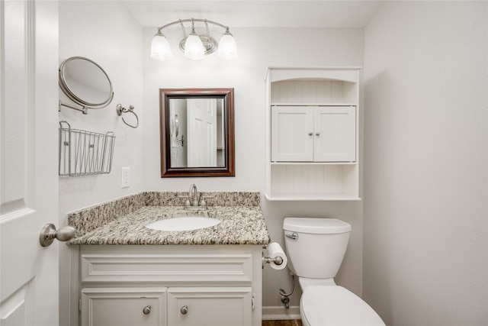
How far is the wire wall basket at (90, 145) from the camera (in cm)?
102.1
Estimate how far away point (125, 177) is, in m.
1.373
